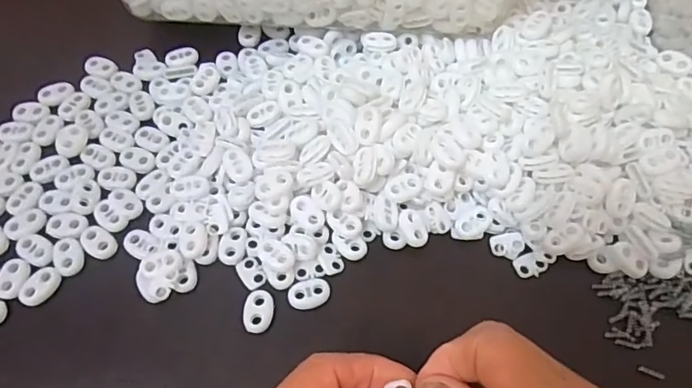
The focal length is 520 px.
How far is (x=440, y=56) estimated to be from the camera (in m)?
0.340

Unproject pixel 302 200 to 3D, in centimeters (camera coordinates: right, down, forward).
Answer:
(-2.5, 0.4, 29.8)

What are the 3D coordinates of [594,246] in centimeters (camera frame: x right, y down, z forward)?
(13.8, 2.9, 29.1)

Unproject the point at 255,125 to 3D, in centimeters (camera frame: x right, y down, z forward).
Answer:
(-5.6, -4.3, 32.7)

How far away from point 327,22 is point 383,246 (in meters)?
0.155

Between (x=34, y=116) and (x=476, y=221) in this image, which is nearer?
(x=476, y=221)

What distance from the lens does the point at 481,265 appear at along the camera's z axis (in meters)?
0.296

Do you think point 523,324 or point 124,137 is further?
point 124,137

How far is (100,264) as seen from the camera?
291mm

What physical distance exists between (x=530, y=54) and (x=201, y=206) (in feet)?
0.716

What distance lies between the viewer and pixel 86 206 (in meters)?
0.305

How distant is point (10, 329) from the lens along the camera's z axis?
27.6cm

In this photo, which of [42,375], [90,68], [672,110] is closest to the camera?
[42,375]

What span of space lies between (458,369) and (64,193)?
0.795 ft

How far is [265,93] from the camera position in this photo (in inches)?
13.08

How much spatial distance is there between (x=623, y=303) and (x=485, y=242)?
0.259 feet

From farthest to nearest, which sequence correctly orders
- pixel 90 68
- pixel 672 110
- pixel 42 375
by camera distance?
pixel 90 68 → pixel 672 110 → pixel 42 375

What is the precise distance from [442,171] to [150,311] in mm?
176

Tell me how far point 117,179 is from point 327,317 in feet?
0.499

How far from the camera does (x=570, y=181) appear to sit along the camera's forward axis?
297mm

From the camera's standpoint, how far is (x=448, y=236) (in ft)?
0.997

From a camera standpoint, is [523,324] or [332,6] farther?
[332,6]

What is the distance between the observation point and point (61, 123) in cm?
33.5
